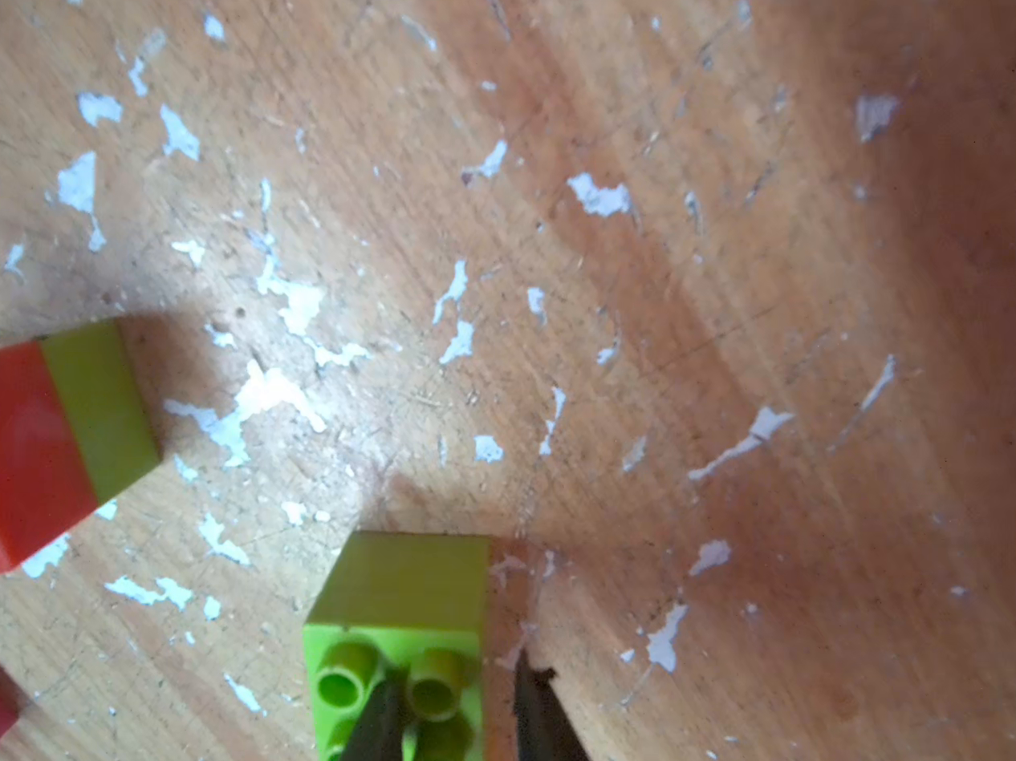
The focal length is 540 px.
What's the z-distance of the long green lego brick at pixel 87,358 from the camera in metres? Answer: The depth is 0.104 m.
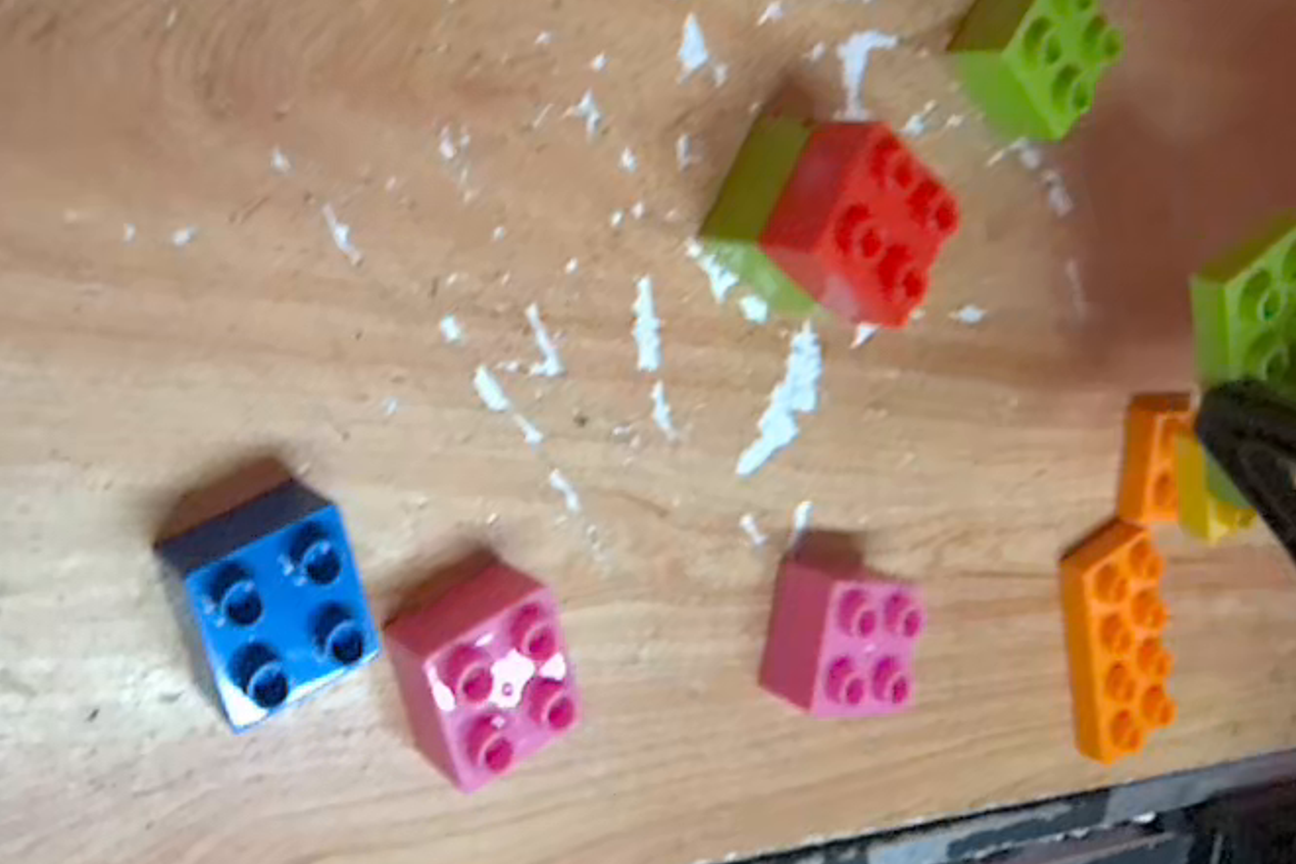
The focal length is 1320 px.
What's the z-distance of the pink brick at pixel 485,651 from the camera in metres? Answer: The depth is 0.268 m.
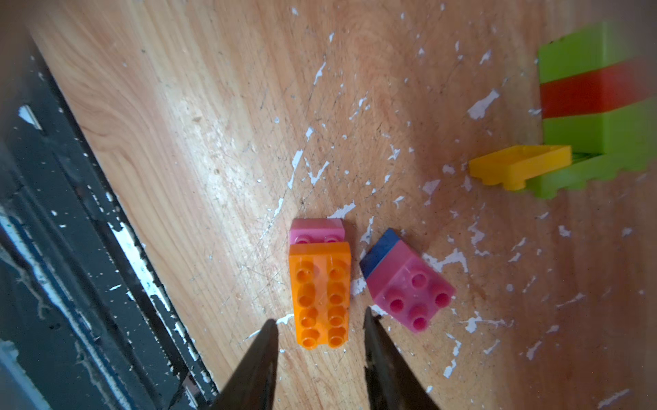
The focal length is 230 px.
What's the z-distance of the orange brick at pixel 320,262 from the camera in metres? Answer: The depth is 0.113 m.
